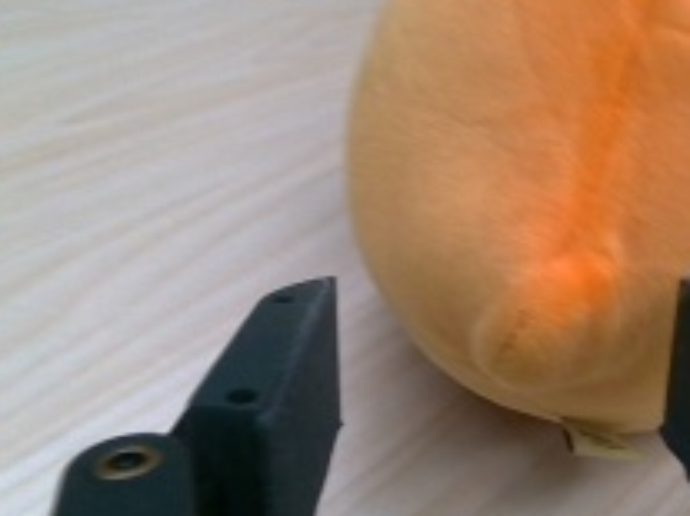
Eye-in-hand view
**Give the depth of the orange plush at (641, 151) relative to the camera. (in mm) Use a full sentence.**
The orange plush at (641, 151) lies at roughly 111 mm from the camera.

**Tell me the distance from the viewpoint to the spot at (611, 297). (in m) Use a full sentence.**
Along the camera's viewing axis, the spot at (611, 297) is 0.10 m out.

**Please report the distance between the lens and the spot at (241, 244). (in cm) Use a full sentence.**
Seen from the camera, the spot at (241, 244) lies at a depth of 21 cm.

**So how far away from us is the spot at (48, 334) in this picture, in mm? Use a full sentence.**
From the lens, the spot at (48, 334) is about 188 mm away.

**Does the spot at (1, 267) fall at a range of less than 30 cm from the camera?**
Yes

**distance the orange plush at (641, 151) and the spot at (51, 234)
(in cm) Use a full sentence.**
The actual distance between the orange plush at (641, 151) and the spot at (51, 234) is close to 16 cm.

